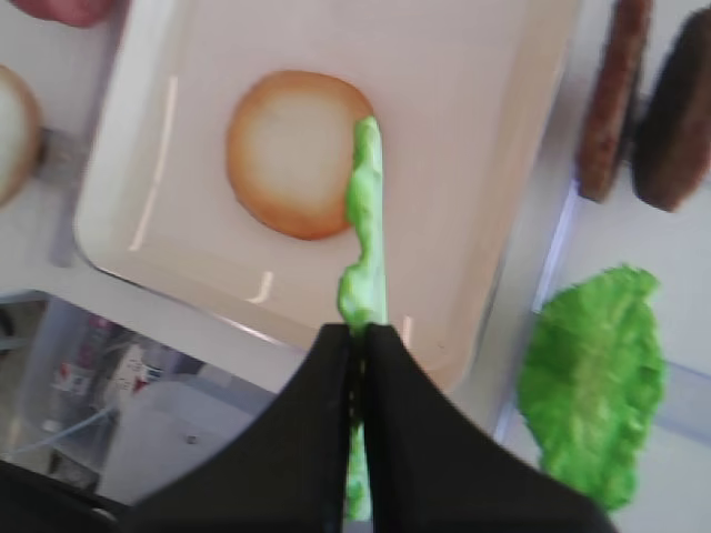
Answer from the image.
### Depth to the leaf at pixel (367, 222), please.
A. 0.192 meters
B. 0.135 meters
B

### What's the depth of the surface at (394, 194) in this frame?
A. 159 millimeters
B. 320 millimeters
B

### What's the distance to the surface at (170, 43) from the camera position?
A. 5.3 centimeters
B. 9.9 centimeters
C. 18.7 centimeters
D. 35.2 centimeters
D

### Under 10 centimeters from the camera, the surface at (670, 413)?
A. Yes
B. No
B

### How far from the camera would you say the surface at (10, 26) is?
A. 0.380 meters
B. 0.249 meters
A

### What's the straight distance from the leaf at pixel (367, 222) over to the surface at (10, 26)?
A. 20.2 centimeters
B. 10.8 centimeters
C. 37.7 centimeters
C

